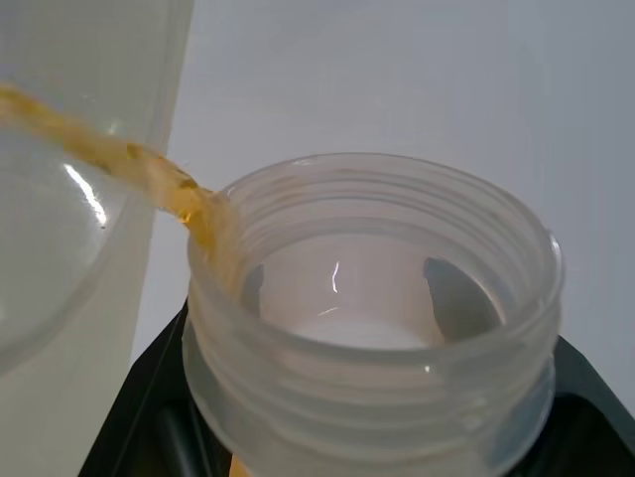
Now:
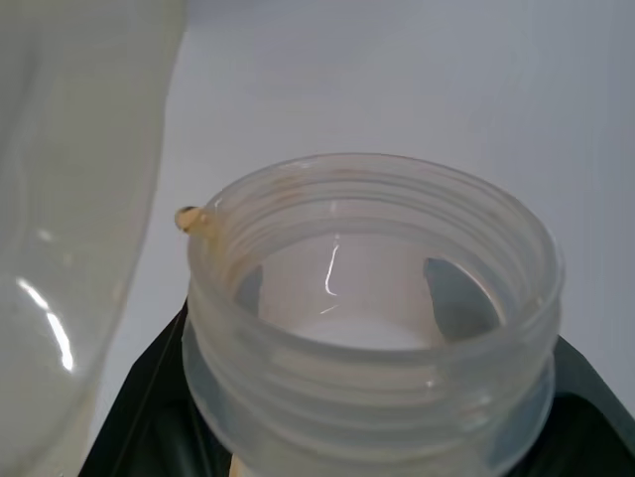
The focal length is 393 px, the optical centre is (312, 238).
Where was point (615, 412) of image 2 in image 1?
on the gripper
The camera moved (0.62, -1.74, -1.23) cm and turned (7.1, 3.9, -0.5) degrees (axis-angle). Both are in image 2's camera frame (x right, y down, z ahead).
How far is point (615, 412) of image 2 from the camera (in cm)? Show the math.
In image 1: it moves with the camera, so can't triangulate
Depth by eye ≈ 6.2 cm
